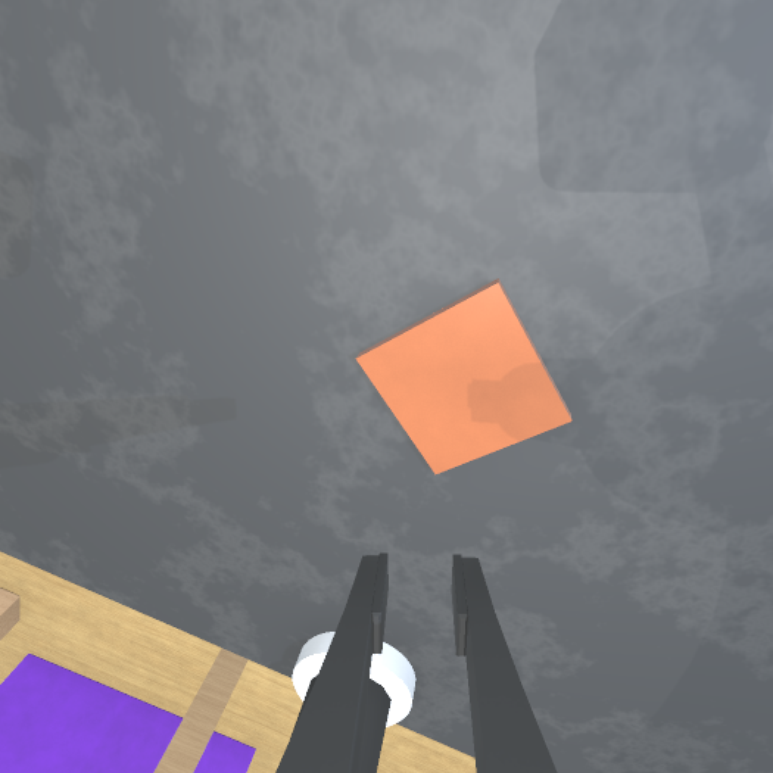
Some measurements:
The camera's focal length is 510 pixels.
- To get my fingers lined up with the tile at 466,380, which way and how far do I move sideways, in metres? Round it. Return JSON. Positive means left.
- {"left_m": -0.02}
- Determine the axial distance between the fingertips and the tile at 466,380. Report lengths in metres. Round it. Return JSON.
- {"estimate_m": 0.13}
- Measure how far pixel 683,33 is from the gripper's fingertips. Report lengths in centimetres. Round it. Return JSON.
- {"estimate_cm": 19}
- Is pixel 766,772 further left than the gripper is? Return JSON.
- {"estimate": false}
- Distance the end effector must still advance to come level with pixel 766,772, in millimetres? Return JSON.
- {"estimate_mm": 160}
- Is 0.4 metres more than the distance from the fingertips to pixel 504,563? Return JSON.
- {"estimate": true}
